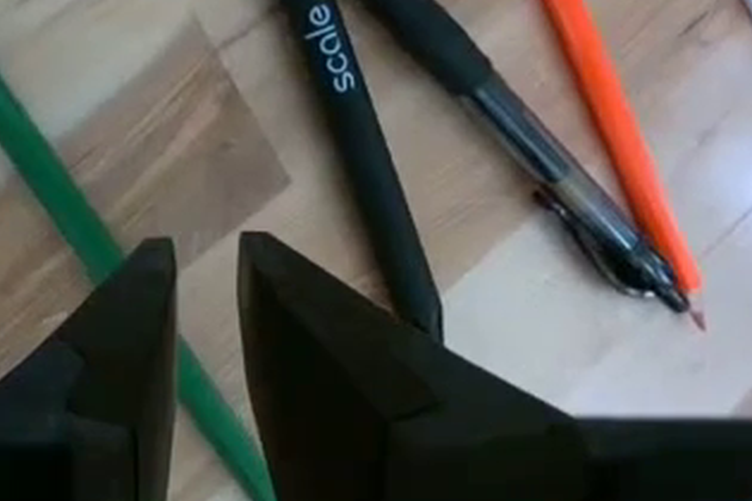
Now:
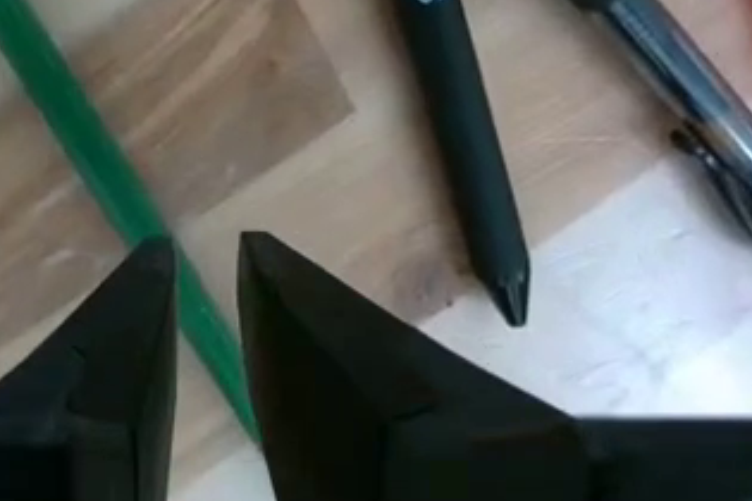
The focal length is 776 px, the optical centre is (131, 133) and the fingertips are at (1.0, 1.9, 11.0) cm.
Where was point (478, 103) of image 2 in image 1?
[388, 171]
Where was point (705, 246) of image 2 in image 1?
[569, 288]
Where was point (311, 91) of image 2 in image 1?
[257, 167]
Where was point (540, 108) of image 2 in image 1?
[432, 178]
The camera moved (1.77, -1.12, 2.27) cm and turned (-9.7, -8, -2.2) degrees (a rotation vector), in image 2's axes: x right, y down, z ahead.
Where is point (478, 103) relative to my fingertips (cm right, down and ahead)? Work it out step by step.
In image 1: (388, 171)
Lens distortion: small
Without the rotation = (388, 171) rotated by (9.7, 8, 2.2) degrees = (518, 50)
Parallax in y = 50 - 103 = -53 px
Pixels from centre = 50 - 133 = -83 px
Depth = (focal length * move down - pixels from centre * move ahead) / parallax = (776 * (-1.12) - (-83) * 2.27) / (-53) = (-869.12 - (-188.41)) / (-53) = -680.71 / (-53) = 12.8 cm
Right of the camera = (x - centre x) * depth / focal length = (478 - 131) * 12.8 / 776 = 5.7 cm
Down from the camera = (y - centre y) * depth / focal length = (103 - 133) * 12.8 / 776 = -0.5 cm
Offset = (right, down, depth) - fingertips = (5.7, -0.5, 12.8) - (1.0, 1.9, 11.0) = (4.7, -2.4, 1.8) cm
Would the fingertips close on that exact spot? no
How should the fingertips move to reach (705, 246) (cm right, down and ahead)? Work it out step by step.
In image 1: (569, 288)
Lens distortion: small
Without the rotation = (569, 288) rotated by (9.7, 8, 2.2) degrees = (709, 183)
Parallax in y = 183 - 246 = -63 px
Pixels from centre = 183 - 133 = 50 px
Depth = (focal length * move down - pixels from centre * move ahead) / parallax = (776 * (-1.12) - 50 * 2.27) / (-63) = (-869.12 - 113.5) / (-63) = -982.62 / (-63) = 15.6 cm
Right of the camera: about 11.7 cm
Down from the camera: about 2.3 cm
Offset = (right, down, depth) - fingertips = (11.7, 2.3, 15.6) - (1.0, 1.9, 11.0) = (10.7, 0.4, 4.6) cm
Would the fingertips close on that exact spot? no
